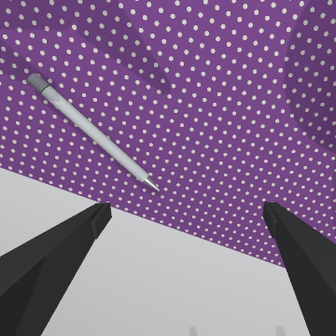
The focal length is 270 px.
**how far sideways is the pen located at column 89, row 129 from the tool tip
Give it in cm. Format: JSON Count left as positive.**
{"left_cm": 9.4}

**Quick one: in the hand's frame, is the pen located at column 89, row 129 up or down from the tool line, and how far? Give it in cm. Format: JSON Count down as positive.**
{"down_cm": -2.9}

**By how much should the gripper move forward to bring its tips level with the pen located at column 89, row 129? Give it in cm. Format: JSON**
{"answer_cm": 10.4}

